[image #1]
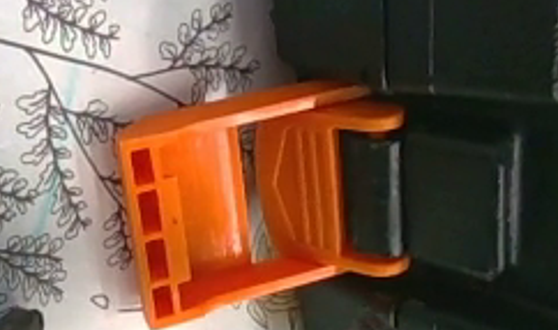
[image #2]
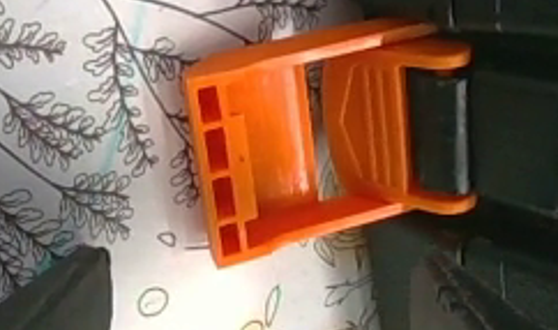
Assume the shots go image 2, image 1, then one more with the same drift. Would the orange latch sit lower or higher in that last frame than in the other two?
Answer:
lower
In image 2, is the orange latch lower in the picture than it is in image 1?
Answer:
no
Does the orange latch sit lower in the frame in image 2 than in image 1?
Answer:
no
